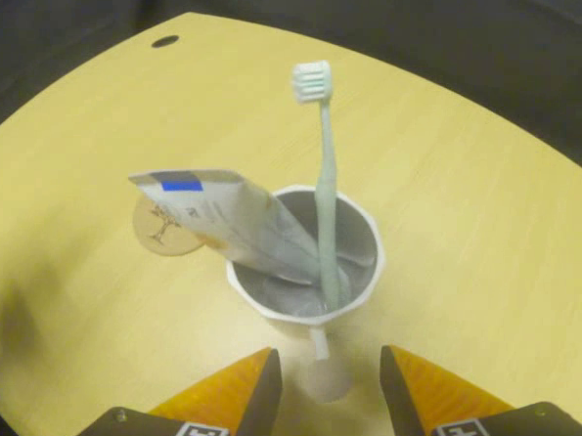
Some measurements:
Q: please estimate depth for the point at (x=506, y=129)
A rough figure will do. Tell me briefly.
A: 13 in from the camera.
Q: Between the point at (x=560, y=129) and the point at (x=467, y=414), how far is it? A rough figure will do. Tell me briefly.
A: Approximately 20 in.
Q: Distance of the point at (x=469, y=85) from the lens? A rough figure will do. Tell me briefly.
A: 16 in from the camera.
